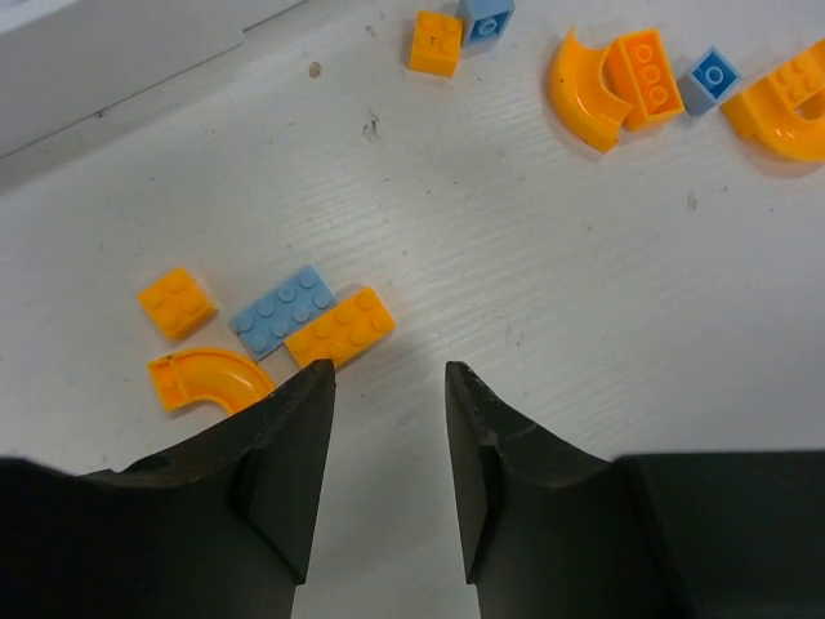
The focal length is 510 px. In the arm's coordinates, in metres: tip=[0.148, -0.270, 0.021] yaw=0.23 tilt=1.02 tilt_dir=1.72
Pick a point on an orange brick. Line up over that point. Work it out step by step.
Orange brick: at (342, 326)
Where the gripper would land: (390, 372)
Gap right in the image ~ -0.015 m
Gap up in the image ~ 0.015 m
Image right, in the arm's axes = (cos(yaw), sin(yaw)) = (cos(0.23), sin(0.23)) = (0.974, 0.228)
Image up, in the arm's axes = (-sin(yaw), cos(yaw)) = (-0.228, 0.974)
Move = gap right * image right + gap up * image up = -0.015 * (0.974, 0.228) + 0.015 * (-0.228, 0.974) = (-0.018, 0.011) m
New position = tip + move = (0.148, -0.270) + (-0.018, 0.011) = (0.130, -0.259) m
Length of the move = sqrt((-0.018)**2 + 0.011**2) = 0.021 m
Lined up before moving (within 0.02 m)? 0.021 >= 0.02, so no
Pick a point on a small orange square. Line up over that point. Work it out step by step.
Small orange square: at (175, 303)
Where the gripper would land: (390, 372)
Gap right in the image ~ -0.065 m
Gap up in the image ~ 0.020 m
Image right, in the arm's axes = (cos(yaw), sin(yaw)) = (cos(0.23), sin(0.23)) = (0.974, 0.228)
Image up, in the arm's axes = (-sin(yaw), cos(yaw)) = (-0.228, 0.974)
Move = gap right * image right + gap up * image up = -0.065 * (0.974, 0.228) + 0.020 * (-0.228, 0.974) = (-0.068, 0.005) m
New position = tip + move = (0.148, -0.270) + (-0.068, 0.005) = (0.080, -0.265) m
Length of the move = sqrt((-0.068)**2 + 0.005**2) = 0.068 m
Lined up before moving (within 0.02 m)? 0.068 >= 0.02, so no
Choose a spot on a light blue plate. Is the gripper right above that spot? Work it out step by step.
Light blue plate: at (281, 311)
Where the gripper would land: (390, 372)
Gap right in the image ~ -0.034 m
Gap up in the image ~ 0.019 m
Image right, in the arm's axes = (cos(yaw), sin(yaw)) = (cos(0.23), sin(0.23)) = (0.974, 0.228)
Image up, in the arm's axes = (-sin(yaw), cos(yaw)) = (-0.228, 0.974)
Move = gap right * image right + gap up * image up = -0.034 * (0.974, 0.228) + 0.019 * (-0.228, 0.974) = (-0.037, 0.011) m
New position = tip + move = (0.148, -0.270) + (-0.037, 0.011) = (0.111, -0.259) m
Length of the move = sqrt((-0.037)**2 + 0.011**2) = 0.039 m
Lined up (within 0.02 m)? 0.039 >= 0.02, so no
